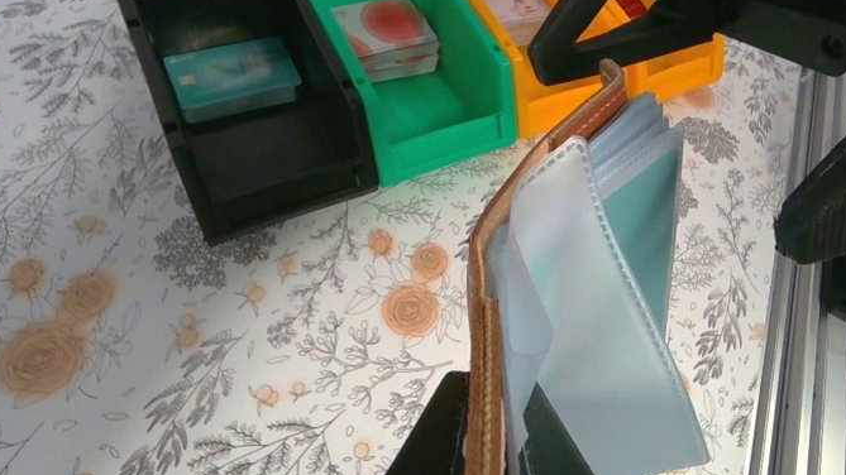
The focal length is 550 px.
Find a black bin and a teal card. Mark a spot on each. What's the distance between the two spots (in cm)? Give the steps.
Black bin: at (272, 162), depth ≈ 41.6 cm
Teal card: at (239, 77), depth ≈ 42.5 cm
Gap in the image plane ≈ 7.3 cm
Depth gap = 42.5 - 41.6 = 0.9 cm
Straight-line distance = √(gap in the image plane² + depth gap²) = √(7.3² + 0.9²) = 7.4 cm
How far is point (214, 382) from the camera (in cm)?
33.4
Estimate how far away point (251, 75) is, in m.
0.428
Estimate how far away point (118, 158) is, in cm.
38.9
